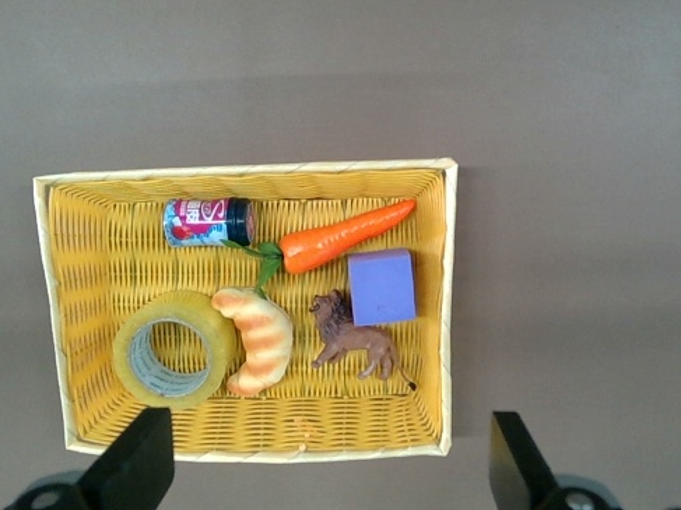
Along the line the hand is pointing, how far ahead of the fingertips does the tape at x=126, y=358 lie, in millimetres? 362
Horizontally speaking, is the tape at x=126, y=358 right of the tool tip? Nope.
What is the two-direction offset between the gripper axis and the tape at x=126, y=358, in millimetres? left by 230, down by 113
